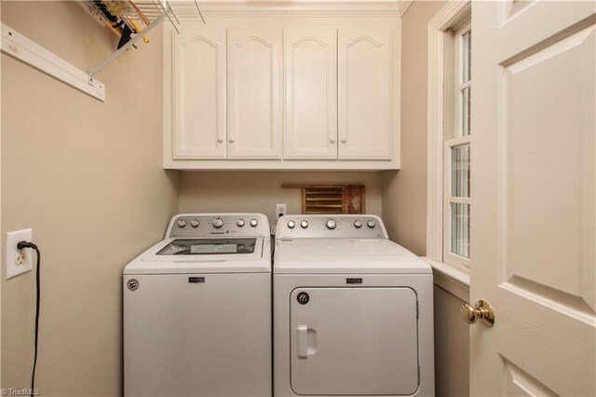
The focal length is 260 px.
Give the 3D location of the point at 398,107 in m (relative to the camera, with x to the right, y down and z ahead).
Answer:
(0.66, -0.60, 1.69)

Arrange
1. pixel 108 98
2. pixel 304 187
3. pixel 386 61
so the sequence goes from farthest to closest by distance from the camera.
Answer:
pixel 304 187 > pixel 386 61 > pixel 108 98

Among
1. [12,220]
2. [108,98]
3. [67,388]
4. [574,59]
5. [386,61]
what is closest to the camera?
[574,59]

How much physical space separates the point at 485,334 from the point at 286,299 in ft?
2.45

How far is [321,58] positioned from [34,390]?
6.50ft

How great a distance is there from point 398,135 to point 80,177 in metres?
1.69

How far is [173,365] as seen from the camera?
3.84 feet

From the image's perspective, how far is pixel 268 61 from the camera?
5.46ft

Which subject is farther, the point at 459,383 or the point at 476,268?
the point at 459,383

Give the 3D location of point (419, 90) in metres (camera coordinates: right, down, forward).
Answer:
(0.69, -0.61, 1.46)

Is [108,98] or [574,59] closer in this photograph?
[574,59]

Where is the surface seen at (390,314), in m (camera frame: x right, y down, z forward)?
(0.43, 0.53, 1.18)

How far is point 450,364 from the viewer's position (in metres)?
1.22

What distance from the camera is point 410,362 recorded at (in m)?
1.18

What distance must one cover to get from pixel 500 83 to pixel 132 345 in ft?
5.55

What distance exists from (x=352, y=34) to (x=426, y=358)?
74.0 inches

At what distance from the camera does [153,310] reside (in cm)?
116

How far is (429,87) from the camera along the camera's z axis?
1.36 meters

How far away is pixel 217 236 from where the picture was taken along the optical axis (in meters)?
1.74

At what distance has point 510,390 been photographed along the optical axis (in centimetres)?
68

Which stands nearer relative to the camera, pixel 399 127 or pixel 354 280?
pixel 354 280

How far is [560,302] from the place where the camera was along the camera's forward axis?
566 millimetres

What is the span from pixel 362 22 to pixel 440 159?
104 centimetres
